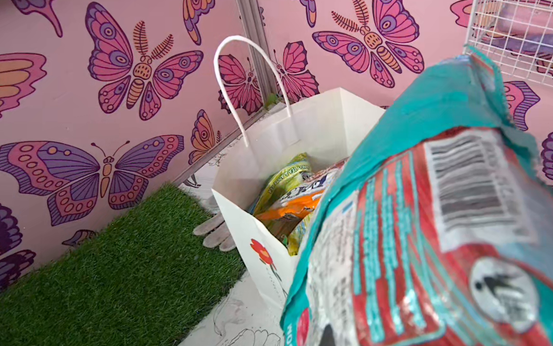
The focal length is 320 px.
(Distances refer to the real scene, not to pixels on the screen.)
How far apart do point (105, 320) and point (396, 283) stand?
0.592m

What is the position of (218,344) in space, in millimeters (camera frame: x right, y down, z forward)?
(-77, 231, 505)

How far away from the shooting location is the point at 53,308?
0.590 meters

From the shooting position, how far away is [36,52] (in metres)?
0.535

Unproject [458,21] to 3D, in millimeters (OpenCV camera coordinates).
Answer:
(273, -215, 435)

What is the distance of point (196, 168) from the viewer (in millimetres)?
772

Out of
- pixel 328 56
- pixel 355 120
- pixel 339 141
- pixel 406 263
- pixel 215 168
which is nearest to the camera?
pixel 406 263

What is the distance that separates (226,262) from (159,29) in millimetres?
413

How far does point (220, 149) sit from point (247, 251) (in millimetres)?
459

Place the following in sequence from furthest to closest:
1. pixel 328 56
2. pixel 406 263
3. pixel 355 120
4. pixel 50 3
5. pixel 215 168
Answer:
pixel 215 168 → pixel 328 56 → pixel 50 3 → pixel 355 120 → pixel 406 263

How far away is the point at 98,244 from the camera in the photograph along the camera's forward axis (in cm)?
64.8

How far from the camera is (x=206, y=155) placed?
0.835 meters

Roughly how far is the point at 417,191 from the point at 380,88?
59.9 centimetres

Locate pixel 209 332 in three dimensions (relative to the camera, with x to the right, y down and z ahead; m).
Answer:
(-0.092, 0.221, 0.519)

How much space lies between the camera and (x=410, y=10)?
47.9 centimetres

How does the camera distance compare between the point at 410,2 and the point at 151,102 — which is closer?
the point at 410,2

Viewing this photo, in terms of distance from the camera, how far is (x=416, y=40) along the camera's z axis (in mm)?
502

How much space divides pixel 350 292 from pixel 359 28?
23.20 inches

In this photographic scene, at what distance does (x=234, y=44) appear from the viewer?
766 mm

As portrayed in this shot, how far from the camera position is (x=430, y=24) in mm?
469

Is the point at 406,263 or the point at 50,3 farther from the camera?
the point at 50,3

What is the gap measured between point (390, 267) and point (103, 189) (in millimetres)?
713

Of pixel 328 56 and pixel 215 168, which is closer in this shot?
pixel 328 56
